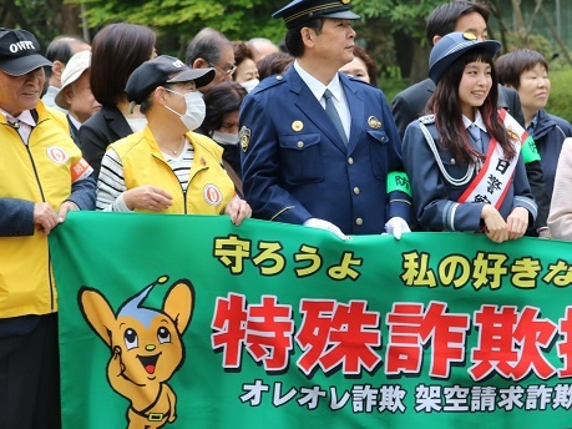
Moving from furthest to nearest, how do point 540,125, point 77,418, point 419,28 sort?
1. point 419,28
2. point 540,125
3. point 77,418

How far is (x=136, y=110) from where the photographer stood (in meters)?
7.47

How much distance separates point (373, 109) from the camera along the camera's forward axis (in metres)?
6.73

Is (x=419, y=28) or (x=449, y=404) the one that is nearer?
(x=449, y=404)

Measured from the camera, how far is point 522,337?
6536 millimetres

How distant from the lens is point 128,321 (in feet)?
20.6

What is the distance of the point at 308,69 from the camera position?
671 centimetres

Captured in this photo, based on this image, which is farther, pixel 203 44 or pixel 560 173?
pixel 203 44

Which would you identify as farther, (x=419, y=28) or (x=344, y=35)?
(x=419, y=28)

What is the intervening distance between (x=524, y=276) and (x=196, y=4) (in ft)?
64.3

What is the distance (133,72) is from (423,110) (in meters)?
1.96

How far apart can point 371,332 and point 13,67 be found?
1.89m

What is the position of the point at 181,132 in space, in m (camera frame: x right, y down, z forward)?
(-0.45, -0.36, 6.46)

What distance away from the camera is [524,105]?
8250 millimetres

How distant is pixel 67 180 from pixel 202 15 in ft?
64.3

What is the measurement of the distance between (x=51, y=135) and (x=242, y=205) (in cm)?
85

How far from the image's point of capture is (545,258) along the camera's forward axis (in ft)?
21.4

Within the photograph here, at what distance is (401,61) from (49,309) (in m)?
22.8

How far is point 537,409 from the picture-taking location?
21.5 feet

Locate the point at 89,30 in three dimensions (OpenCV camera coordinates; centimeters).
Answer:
(-413, -386, 3133)

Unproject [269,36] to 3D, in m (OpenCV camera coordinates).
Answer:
(-0.28, -3.08, 25.69)

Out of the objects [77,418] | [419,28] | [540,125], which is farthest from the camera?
[419,28]

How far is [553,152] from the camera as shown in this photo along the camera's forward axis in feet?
27.0
